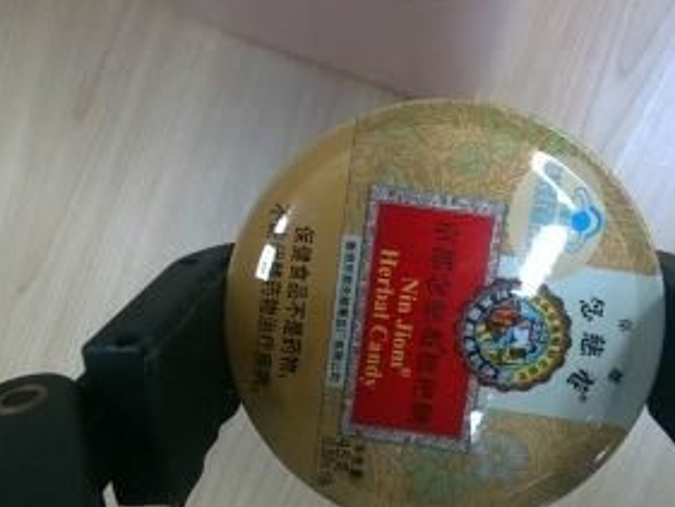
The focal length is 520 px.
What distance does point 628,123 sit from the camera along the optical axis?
0.670ft

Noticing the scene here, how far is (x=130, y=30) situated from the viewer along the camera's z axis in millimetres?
252

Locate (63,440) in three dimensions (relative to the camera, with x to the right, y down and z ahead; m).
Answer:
(-0.030, 0.020, 0.059)

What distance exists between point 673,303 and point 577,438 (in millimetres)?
26

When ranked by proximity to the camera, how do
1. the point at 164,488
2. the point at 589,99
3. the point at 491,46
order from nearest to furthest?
the point at 164,488, the point at 491,46, the point at 589,99

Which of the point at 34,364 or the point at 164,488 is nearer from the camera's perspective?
the point at 164,488

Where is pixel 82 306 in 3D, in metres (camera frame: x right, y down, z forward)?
(-0.126, 0.026, 0.271)

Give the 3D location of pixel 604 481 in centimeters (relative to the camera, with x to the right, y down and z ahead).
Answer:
(11.8, 10.1, 21.8)

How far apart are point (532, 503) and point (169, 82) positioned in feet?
0.77

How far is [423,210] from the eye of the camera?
7.8cm

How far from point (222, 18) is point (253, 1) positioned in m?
0.04

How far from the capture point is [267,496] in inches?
10.07

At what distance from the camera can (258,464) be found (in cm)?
25.5

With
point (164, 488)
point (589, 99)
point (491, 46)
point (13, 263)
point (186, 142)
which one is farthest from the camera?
point (13, 263)

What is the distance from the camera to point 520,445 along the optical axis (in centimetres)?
8.0

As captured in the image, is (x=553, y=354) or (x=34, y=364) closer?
(x=553, y=354)

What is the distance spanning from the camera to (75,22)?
0.26m

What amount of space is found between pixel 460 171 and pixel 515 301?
2.1cm

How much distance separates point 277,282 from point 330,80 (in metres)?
0.17

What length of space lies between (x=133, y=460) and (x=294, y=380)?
0.083 feet

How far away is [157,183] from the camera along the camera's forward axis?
25.5cm

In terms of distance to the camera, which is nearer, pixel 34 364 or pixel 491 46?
pixel 491 46

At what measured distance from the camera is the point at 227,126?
0.803 feet
